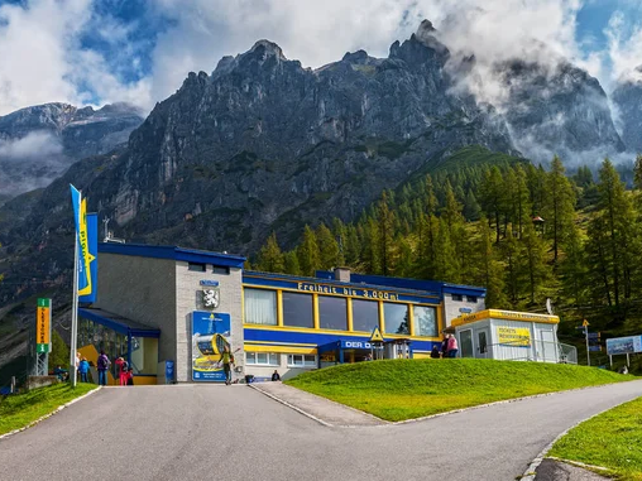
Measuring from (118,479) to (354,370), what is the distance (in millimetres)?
21372

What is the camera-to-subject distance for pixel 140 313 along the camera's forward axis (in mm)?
44307

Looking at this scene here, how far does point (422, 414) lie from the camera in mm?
21570

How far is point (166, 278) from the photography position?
42.0m

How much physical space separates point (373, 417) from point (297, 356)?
25134mm

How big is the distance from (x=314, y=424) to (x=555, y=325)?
98.6 ft

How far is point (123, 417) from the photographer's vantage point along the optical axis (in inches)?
792

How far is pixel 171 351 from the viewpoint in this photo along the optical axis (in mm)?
40428

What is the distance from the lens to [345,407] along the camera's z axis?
2410cm

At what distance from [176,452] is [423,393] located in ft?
53.4

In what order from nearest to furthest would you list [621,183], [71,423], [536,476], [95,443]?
[536,476] → [95,443] → [71,423] → [621,183]

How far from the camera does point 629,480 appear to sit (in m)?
10.5

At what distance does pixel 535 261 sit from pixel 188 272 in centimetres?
4248

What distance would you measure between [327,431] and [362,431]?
2.98 feet

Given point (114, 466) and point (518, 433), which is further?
point (518, 433)

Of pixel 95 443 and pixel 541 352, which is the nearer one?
pixel 95 443

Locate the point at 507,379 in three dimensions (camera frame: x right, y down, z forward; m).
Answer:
(8.82, 6.58, 32.58)

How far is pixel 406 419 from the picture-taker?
68.0 ft

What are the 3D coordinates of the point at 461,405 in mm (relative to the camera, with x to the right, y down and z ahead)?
(4857, 5707, 23736)

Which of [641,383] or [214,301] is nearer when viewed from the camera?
[641,383]

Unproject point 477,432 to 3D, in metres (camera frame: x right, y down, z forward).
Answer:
(3.86, 4.75, 17.01)

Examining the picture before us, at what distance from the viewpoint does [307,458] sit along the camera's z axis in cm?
1398

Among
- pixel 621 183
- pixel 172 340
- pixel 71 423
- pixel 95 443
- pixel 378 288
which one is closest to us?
pixel 95 443
